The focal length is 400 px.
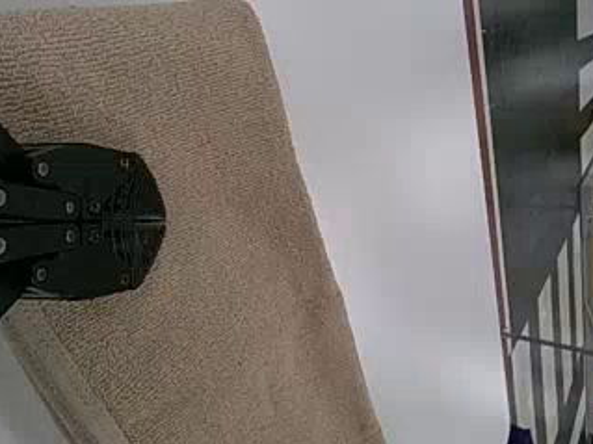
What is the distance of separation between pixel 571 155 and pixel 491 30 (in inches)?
122.57

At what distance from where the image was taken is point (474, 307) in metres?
0.56

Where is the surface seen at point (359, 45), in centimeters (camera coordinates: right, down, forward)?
(5.5, -15.5, 35.0)

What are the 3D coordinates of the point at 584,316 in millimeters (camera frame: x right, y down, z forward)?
(4462, 1468, 6144)

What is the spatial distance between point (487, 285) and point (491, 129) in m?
2.93

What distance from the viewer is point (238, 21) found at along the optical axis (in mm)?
259

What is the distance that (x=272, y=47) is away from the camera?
0.917 feet

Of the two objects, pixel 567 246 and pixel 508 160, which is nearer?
pixel 508 160

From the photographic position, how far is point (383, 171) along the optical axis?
0.39 metres

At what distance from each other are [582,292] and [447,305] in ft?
22.57

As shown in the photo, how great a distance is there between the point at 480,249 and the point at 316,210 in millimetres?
345

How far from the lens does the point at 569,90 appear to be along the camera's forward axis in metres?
5.08

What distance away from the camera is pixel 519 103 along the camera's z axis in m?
3.60

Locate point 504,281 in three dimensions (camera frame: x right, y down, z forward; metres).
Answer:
(1.774, 0.507, 3.403)

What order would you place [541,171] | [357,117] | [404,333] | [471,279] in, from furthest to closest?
[541,171] > [471,279] > [404,333] > [357,117]

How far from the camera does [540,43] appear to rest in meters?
4.04

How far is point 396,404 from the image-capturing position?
424mm

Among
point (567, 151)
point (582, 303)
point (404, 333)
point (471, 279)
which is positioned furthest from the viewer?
point (582, 303)

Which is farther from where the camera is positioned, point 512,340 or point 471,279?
point 512,340

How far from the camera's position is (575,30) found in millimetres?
5237

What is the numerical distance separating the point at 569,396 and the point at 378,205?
6.79 metres

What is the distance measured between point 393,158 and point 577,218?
21.106 ft
